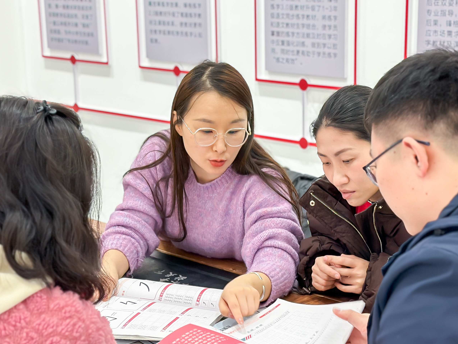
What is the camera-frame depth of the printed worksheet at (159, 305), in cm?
145.0
